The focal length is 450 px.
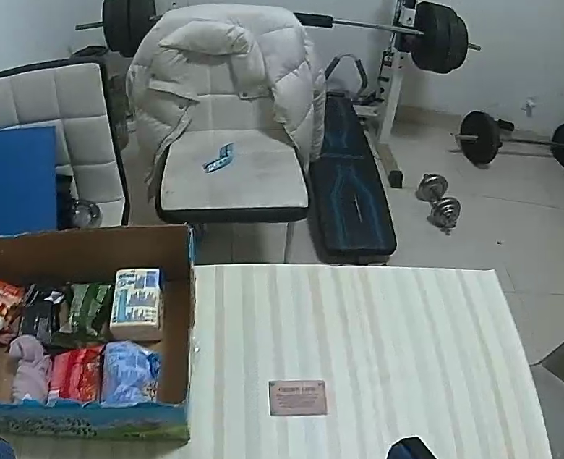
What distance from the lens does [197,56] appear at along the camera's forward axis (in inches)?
51.68

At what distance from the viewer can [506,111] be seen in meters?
2.501

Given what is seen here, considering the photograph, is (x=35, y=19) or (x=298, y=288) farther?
(x=35, y=19)

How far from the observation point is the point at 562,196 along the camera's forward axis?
2296 millimetres

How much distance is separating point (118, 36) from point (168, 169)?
0.709m

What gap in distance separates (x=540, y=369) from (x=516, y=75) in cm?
202.2

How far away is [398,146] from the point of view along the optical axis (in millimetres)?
2319

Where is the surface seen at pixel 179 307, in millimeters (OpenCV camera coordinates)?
(-144, 109, 612)

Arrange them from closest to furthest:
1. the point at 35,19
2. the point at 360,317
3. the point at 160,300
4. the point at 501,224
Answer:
the point at 160,300 → the point at 360,317 → the point at 35,19 → the point at 501,224

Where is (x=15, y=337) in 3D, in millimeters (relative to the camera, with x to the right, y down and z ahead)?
(-375, 143, 536)

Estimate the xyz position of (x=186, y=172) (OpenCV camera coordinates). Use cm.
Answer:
(-28.0, -17.5, 131.7)

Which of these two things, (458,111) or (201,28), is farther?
(458,111)

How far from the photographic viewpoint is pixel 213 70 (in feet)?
4.472

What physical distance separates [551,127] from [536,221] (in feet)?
3.179

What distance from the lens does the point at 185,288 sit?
0.635 metres

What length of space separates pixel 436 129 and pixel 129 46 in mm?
1760

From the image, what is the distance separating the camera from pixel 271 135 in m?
1.481

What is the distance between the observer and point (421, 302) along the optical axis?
26.72 inches

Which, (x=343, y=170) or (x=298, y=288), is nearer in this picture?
(x=298, y=288)

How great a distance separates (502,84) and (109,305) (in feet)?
8.517

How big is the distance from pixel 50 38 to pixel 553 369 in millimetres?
2033

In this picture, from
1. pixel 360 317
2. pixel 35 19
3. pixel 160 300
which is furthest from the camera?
pixel 35 19

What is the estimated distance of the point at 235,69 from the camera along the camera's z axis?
1.363m
